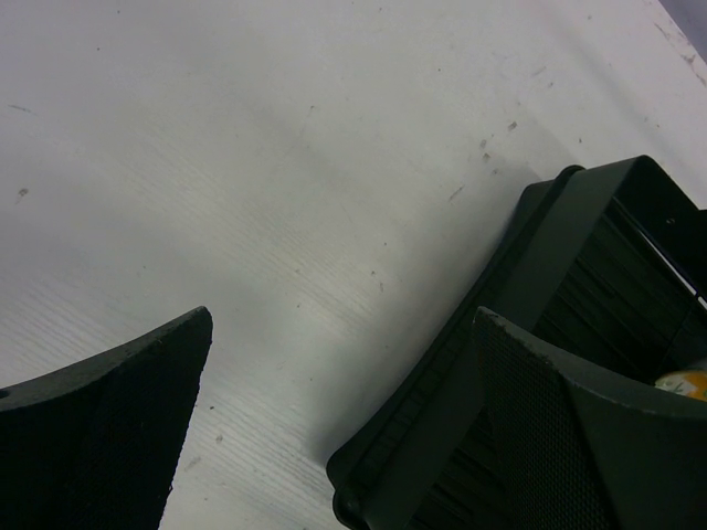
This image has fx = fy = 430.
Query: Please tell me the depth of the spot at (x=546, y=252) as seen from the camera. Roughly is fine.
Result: 267 mm
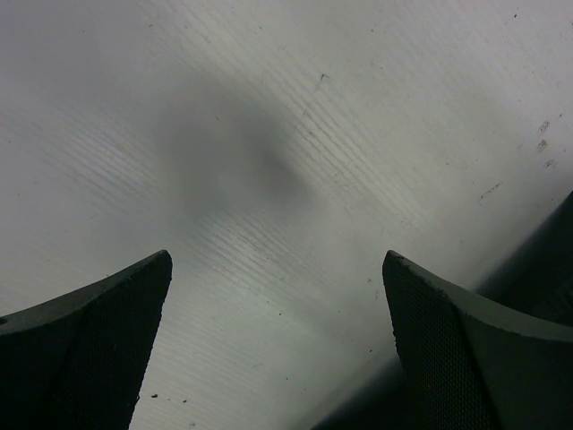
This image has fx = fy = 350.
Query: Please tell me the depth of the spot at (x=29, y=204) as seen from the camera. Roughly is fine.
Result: 166 mm
